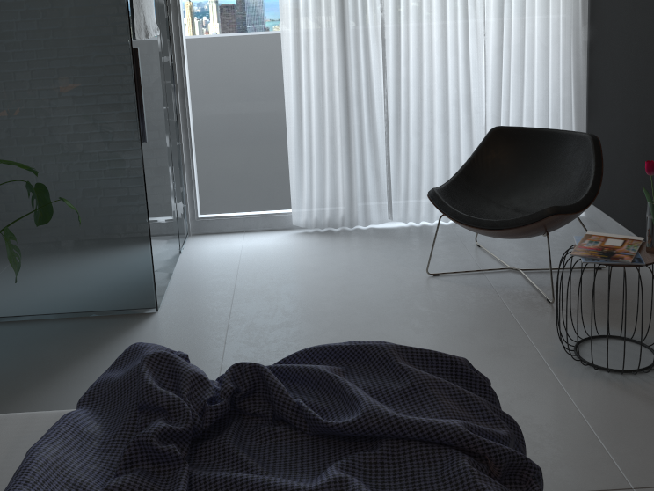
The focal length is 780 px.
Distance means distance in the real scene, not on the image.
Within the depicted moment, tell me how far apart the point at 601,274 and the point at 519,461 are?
8.53 feet

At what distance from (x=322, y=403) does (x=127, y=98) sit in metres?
2.16

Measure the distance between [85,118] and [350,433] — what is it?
2371 mm

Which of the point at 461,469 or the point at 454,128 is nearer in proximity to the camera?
the point at 461,469

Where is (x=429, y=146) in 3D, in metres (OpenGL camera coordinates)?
(0.63, 0.61, -4.77)

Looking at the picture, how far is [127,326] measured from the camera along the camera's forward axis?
12.0 ft

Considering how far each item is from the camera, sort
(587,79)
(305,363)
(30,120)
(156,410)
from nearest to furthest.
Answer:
1. (156,410)
2. (305,363)
3. (30,120)
4. (587,79)

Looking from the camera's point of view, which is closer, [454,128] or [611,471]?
[611,471]

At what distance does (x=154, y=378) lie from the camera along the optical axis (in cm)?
183

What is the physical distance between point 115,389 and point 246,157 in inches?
122

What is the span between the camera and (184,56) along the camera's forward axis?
4.59 metres

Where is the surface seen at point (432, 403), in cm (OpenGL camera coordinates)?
(23, -34, -176)

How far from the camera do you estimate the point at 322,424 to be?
66.4 inches

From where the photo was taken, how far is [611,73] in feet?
14.2

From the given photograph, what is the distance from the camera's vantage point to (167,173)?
167 inches

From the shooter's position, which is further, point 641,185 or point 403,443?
point 641,185

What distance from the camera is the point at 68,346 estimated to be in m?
3.50

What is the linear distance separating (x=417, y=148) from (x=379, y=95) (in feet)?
1.32

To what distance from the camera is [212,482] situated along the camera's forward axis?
5.31ft

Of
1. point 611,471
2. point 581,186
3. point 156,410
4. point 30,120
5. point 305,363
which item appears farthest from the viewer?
point 581,186

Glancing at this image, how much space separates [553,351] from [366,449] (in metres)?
1.79

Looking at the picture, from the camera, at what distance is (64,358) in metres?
3.39

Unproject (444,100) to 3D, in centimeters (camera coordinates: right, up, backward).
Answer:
(71, 87, -465)
